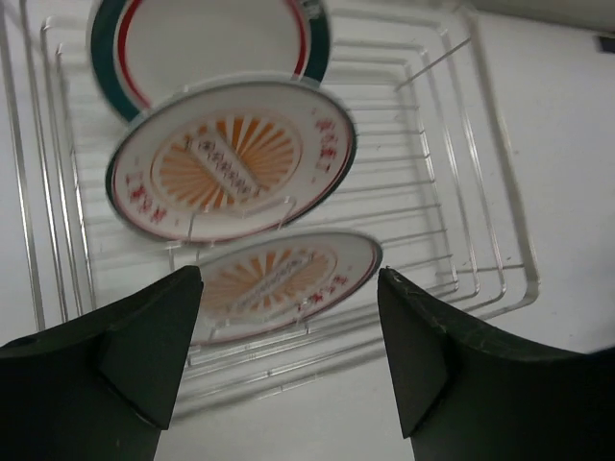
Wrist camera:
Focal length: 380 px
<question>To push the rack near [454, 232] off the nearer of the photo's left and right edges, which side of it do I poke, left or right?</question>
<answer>Left.</answer>
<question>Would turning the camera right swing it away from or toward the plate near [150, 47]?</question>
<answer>Away from.</answer>
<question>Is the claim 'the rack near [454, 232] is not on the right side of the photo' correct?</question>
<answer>No.</answer>
